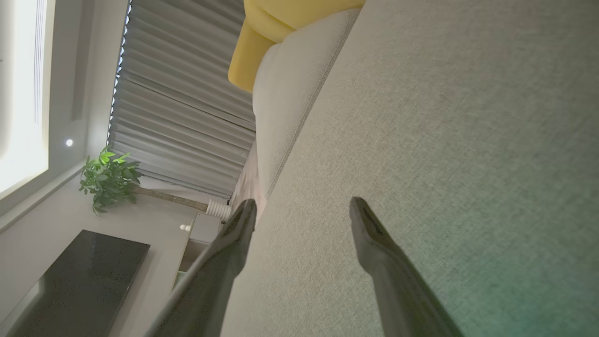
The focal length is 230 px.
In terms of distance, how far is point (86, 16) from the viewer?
2.46 m

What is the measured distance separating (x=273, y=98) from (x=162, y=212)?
3189 mm

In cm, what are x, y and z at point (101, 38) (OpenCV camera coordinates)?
(-248.3, -187.0, 276.3)

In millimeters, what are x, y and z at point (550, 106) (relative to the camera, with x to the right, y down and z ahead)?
(113, -36, 98)

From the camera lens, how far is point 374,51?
0.809 ft

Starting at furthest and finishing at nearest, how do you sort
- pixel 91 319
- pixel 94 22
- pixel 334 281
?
pixel 94 22, pixel 91 319, pixel 334 281

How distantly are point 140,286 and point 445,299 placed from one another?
3.00 m

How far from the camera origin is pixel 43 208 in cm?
250.7

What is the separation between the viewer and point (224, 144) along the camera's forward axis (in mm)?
3746

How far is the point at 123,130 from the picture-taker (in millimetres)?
3398

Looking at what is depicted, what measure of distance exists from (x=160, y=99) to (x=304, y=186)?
3824 millimetres

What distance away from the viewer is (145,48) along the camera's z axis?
116.62 inches

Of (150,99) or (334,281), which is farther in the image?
(150,99)

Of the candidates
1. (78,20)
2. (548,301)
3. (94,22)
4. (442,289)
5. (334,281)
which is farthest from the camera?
(94,22)

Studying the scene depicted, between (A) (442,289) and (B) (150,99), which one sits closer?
(A) (442,289)

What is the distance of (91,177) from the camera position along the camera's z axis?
2.81 meters

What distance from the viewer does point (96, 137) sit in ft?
10.86

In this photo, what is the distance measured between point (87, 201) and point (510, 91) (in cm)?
394.6

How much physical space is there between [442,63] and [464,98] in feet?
0.13

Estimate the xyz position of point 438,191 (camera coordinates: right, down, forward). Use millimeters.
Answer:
(81, 2, 134)

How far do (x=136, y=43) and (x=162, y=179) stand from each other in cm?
199.4

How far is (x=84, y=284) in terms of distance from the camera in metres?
2.03

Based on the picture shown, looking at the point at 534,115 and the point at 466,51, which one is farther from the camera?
the point at 466,51
